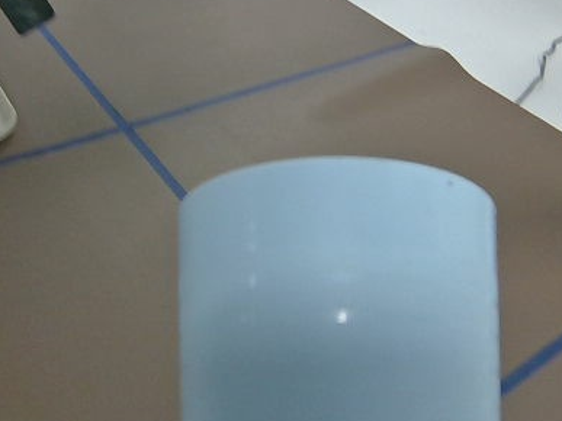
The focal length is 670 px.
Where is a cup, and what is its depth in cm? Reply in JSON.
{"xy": [339, 289], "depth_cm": 11.4}
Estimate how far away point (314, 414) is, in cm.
11.3
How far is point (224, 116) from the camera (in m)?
0.685
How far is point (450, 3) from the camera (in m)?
1.225
